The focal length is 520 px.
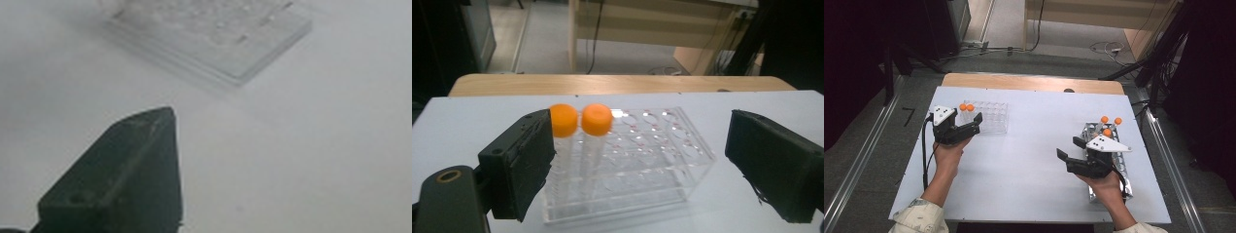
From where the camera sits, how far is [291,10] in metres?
0.40

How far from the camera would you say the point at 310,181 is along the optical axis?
0.28 metres

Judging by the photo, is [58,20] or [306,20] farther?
[58,20]

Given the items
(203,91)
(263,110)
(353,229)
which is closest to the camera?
(353,229)

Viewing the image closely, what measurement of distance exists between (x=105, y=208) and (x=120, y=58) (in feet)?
1.12

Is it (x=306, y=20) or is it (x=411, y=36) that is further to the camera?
(x=306, y=20)

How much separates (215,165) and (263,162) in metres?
0.03

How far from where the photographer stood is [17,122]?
0.37m

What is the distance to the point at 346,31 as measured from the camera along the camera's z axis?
0.37 meters

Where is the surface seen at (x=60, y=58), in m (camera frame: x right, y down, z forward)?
(-0.107, -0.043, 0.423)

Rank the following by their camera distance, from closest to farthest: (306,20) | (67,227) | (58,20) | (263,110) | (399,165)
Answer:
(67,227) < (399,165) < (263,110) < (306,20) < (58,20)

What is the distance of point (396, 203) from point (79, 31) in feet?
0.97

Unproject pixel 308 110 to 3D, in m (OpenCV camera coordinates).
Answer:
(0.065, -0.004, 0.321)

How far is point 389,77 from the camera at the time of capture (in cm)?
32.6

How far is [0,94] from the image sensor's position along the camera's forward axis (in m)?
0.40

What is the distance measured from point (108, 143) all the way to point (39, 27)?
39.9cm

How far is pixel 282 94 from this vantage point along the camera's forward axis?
0.34 meters

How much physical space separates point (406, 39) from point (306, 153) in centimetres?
12.6

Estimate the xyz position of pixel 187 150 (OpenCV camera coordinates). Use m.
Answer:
(-0.010, 0.021, 0.318)

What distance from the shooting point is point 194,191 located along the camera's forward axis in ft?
0.96

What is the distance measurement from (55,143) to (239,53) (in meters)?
0.13

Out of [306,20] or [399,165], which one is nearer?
[399,165]

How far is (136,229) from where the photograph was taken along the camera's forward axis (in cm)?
8.0
